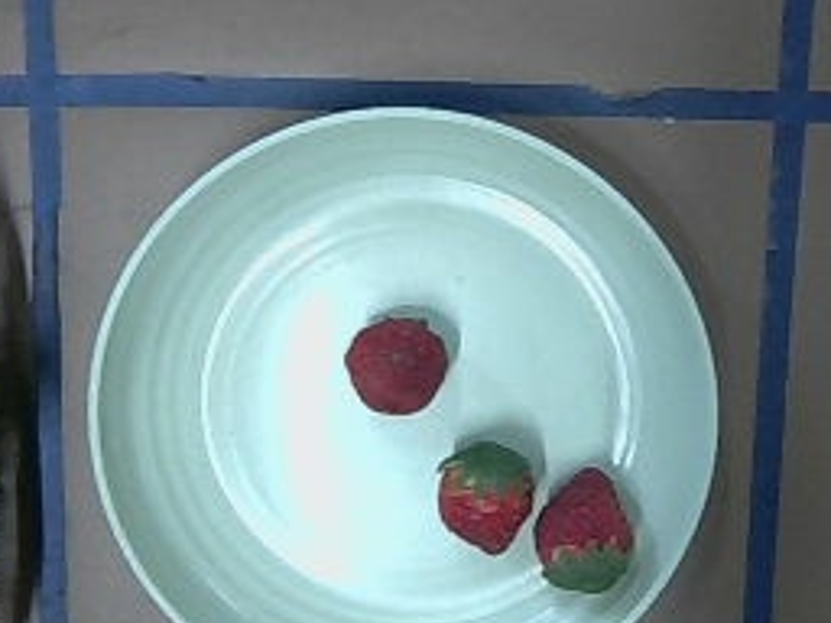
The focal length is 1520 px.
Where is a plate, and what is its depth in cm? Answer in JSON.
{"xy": [267, 504], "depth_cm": 49.7}
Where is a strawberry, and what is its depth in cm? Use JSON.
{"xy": [582, 527], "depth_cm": 47.3}
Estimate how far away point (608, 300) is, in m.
0.482
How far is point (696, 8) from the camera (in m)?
0.473
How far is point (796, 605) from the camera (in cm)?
51.0
